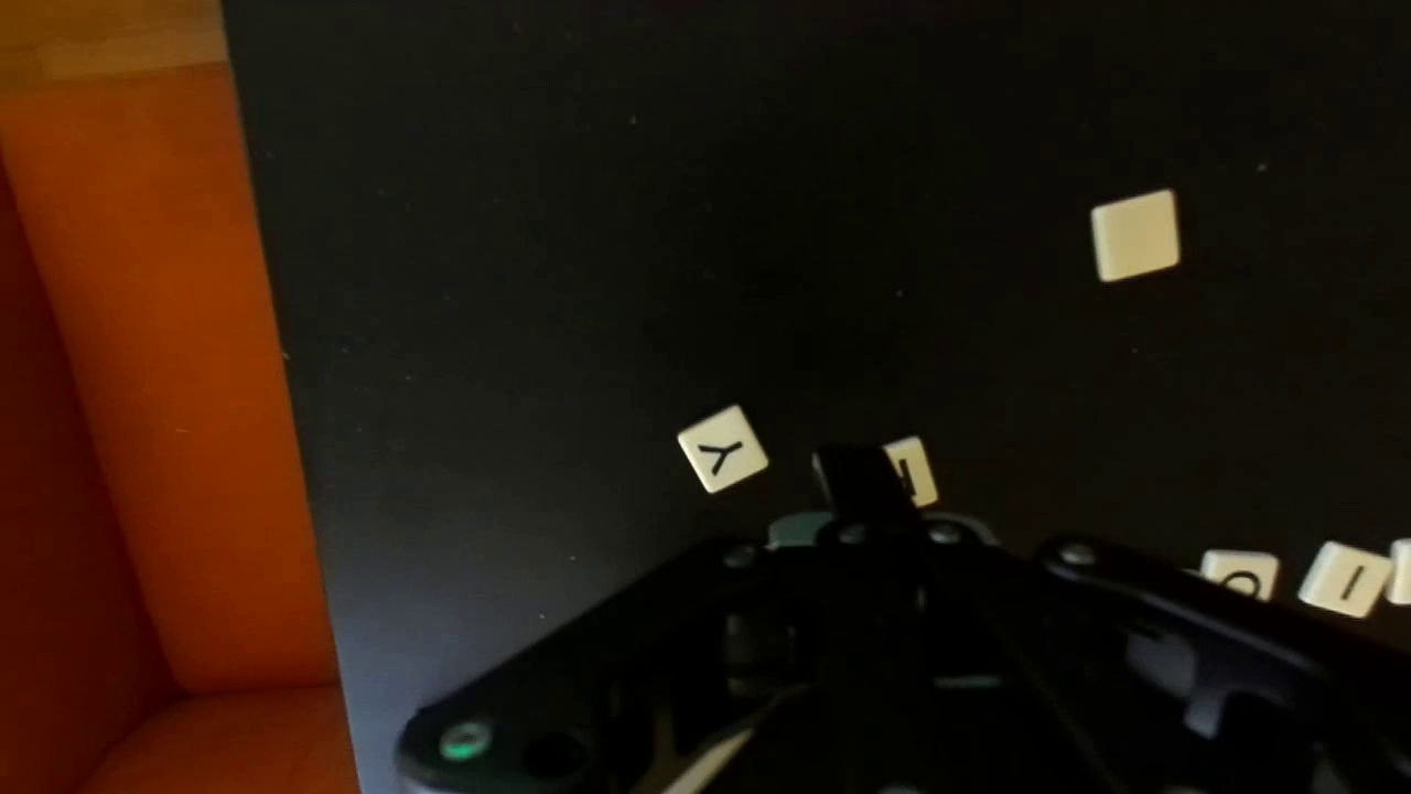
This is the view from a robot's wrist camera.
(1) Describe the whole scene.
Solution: A dark mechanical gripper reaches over a black surface with several small cream-coloured tiles scattered on it. Some tiles show black letters, while one towards the upper right looks blank. Bright orange surfaces are visible along the left side.
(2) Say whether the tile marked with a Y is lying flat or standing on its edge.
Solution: Lying flat
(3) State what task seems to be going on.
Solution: A gripper seems to be picking up or moving small letter tiles on a black surface.
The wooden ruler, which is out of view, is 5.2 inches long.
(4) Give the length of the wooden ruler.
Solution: The wooden ruler is 5.2 inches long.
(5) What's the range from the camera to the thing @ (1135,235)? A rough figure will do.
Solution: I'd say 20 cm.
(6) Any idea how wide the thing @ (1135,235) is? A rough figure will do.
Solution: Around 2 cm across.
